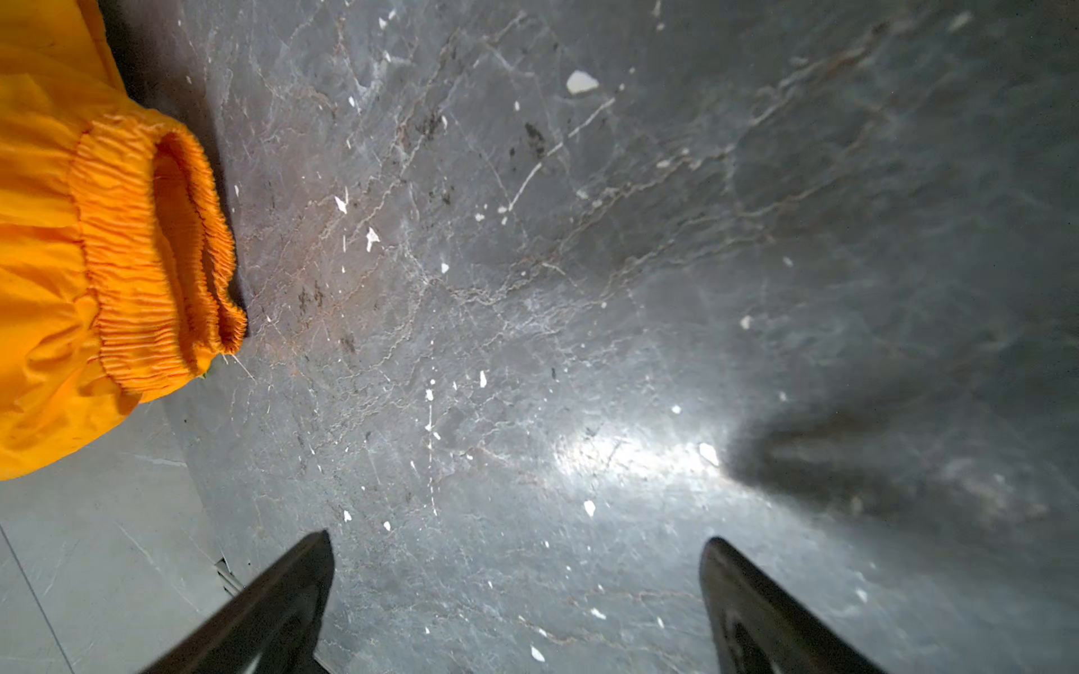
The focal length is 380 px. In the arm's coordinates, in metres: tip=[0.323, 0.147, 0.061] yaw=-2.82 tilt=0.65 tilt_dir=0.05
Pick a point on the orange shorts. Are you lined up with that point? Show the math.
Orange shorts: at (121, 317)
Where the gripper would land if lowered straight down: (596, 453)
Offset right in the picture ~ -0.290 m
Offset up in the picture ~ 0.016 m
Picture right, in the arm's axes = (cos(yaw), sin(yaw)) = (cos(-2.82), sin(-2.82)) = (-0.949, -0.316)
Picture up, in the arm's axes = (-sin(yaw), cos(yaw)) = (0.316, -0.949)
Move = offset right * picture right + offset up * picture up = -0.290 * (-0.949, -0.316) + 0.016 * (0.316, -0.949) = (0.280, 0.076) m
Goal = tip + move = (0.323, 0.147) + (0.280, 0.076) = (0.603, 0.223) m
Length of the move = sqrt(0.280**2 + 0.076**2) = 0.290 m
Lined up (within 0.02 m)? 0.290 >= 0.02, so no
